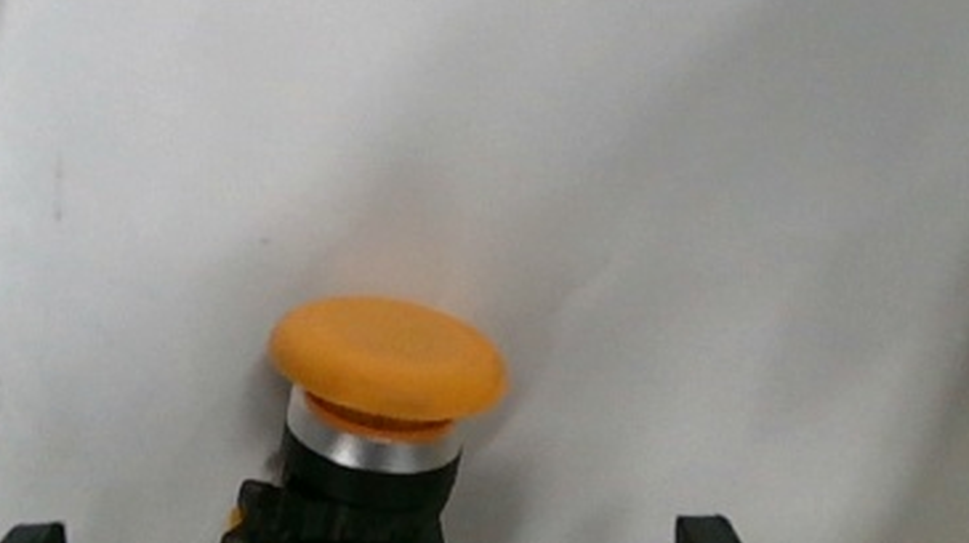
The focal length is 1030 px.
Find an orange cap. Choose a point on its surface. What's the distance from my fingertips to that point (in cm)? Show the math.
Where the fingertips would meet: pixel (372, 536), depth ≈ 16.4 cm
Orange cap: pixel (384, 358), depth ≈ 16.0 cm
Ahead = object depth - fingertip depth = 16.0 - 16.4 = -0.4 cm
Right of the fingertips ≈ 0.2 cm
Down from the fingertips ≈ -2.9 cm
Total distance = sqrt(ahead^2 + right^2 + down^2) = sqrt((-0.4)^2 + 0.2^2 + (-2.9)^2) = 2.9 cm
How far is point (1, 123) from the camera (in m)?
0.178
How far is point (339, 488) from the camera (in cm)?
16.0
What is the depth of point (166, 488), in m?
0.191
